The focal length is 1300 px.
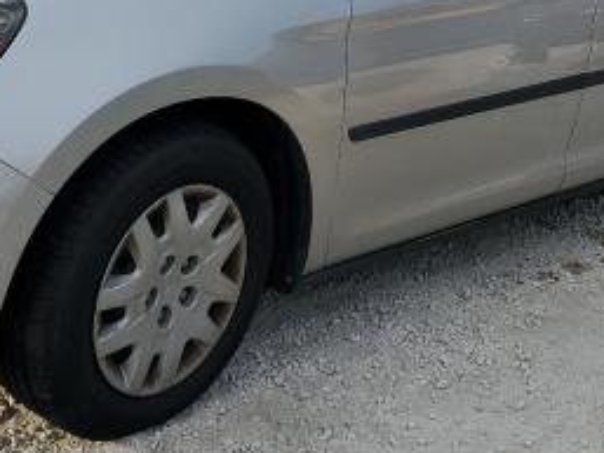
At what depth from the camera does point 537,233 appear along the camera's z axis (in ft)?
15.4

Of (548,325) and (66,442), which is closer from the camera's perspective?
(66,442)

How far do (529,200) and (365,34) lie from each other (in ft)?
3.55

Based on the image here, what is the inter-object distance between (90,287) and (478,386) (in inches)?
49.5

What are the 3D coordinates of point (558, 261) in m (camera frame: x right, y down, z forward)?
(0.85, 0.11, 4.43)

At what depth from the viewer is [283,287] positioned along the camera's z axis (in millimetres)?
3217

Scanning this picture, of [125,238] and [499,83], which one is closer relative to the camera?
[125,238]

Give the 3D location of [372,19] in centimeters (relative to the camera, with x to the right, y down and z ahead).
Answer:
(17, -49, 305)

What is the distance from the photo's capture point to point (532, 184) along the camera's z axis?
3.86 meters

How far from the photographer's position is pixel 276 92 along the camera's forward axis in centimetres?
285

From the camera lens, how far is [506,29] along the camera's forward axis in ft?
11.3

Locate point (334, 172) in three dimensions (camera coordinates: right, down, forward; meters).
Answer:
(0.08, -0.13, 3.11)

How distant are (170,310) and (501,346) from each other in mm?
1203

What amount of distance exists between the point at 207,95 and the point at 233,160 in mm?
205

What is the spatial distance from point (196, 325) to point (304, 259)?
0.35 m

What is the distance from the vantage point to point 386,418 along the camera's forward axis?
10.6ft

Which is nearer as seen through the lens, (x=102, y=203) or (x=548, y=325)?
(x=102, y=203)

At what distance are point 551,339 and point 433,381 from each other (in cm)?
53

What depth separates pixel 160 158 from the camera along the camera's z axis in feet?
8.72

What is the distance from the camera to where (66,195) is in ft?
8.34

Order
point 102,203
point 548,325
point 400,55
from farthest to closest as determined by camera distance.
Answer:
point 548,325, point 400,55, point 102,203

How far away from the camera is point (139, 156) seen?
2.63 meters

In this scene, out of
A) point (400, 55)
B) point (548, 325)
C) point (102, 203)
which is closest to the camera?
point (102, 203)
